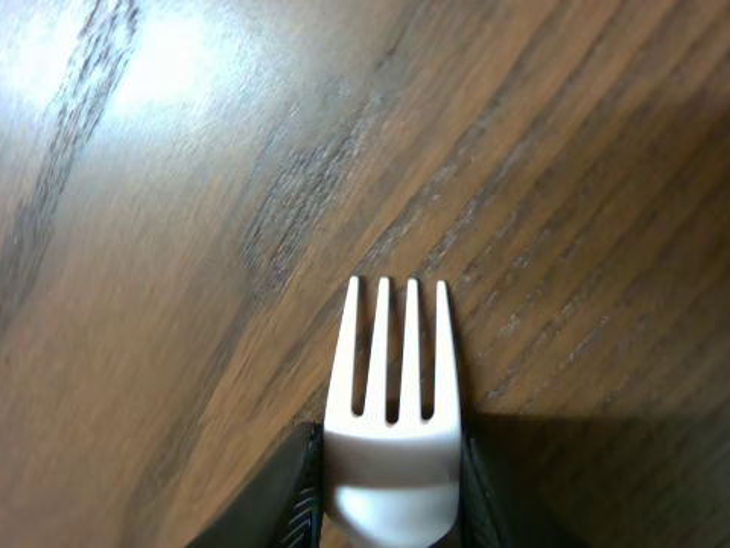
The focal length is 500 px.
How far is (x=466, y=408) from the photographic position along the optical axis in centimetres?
9.4

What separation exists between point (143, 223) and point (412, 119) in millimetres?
52

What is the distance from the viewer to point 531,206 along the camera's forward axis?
0.270ft

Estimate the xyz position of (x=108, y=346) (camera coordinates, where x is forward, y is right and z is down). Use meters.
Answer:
(0.099, -0.051, 0.014)

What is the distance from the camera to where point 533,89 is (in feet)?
0.254

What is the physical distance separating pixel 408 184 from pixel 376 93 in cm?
1.6

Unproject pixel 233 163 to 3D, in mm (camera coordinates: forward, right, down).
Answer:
(86, -23, -19)

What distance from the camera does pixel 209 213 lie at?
89 mm

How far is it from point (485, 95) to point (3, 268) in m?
0.095

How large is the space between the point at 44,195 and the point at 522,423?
9.9cm

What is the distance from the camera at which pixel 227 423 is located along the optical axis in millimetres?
101

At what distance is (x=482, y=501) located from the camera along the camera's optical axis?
0.063 meters

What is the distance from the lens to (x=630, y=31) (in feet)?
0.241

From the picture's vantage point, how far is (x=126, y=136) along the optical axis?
8.7cm

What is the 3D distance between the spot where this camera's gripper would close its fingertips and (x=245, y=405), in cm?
2.7

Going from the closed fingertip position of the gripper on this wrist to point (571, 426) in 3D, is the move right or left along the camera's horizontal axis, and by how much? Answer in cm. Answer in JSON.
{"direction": "right", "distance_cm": 3.8}

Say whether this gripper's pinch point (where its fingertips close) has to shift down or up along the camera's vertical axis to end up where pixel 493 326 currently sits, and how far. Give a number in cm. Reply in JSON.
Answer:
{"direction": "up", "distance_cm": 2.4}

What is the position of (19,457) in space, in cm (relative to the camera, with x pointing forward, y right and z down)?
(10.9, -7.6, 4.0)

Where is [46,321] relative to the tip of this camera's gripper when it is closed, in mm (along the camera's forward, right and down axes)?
(4, -65, -24)

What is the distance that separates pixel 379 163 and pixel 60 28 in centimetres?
5.8

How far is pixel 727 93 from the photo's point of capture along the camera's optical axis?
0.074 metres

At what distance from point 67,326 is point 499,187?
87mm
